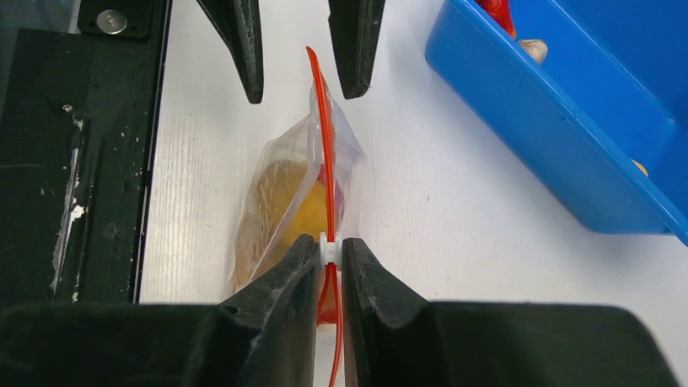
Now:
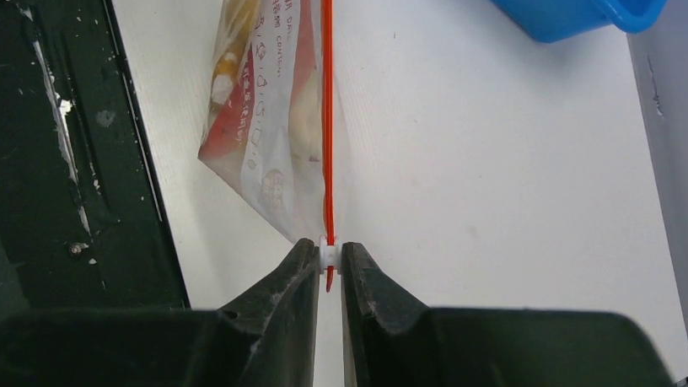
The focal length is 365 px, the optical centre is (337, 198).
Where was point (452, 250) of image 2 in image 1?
out of view
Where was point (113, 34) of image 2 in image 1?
[148, 153]
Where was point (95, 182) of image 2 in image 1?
[74, 295]
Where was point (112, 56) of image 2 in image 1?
[139, 172]
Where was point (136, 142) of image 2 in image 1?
[131, 260]
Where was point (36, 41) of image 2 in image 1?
[76, 148]
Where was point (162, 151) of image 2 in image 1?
[154, 275]
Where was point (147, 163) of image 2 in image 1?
[135, 285]
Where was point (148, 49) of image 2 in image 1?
[176, 171]
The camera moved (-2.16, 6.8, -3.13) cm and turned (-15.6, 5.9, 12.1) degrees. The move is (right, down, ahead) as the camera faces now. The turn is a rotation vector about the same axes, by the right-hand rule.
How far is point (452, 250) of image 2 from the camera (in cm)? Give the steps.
In image 1: out of view, so can't triangulate
Depth by eye ≈ 46.4 cm
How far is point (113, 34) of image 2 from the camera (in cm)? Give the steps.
In image 1: (148, 153)
Lens distortion: small
Without the rotation = (148, 153) rotated by (15.6, -5.9, -12.1) degrees = (67, 92)
Disparity in y = 92 − 34 = 58 px
Pixels from centre = 92 − 198 = -106 px
Depth = (focal length × move down − pixels from centre × move ahead) / disparity = (365 × 6.8 − (-106) × (-3.13)) / 58 = (2482 − 331.78) / 58 = 2150.22 / 58 = 37.1 cm
